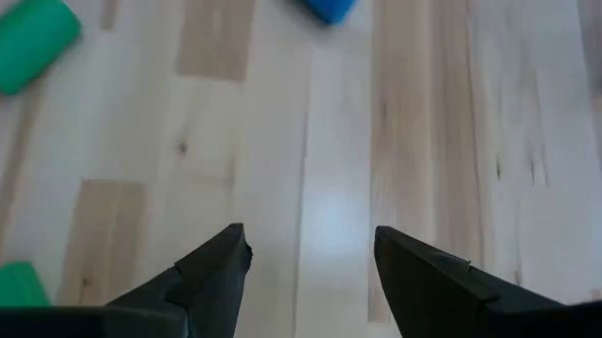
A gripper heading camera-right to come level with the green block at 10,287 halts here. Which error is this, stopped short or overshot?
Overshot.
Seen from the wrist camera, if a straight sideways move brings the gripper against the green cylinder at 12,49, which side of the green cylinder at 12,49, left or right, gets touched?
Right.
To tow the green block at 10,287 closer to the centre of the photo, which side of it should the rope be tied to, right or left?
Right.
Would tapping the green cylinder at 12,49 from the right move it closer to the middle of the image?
No.
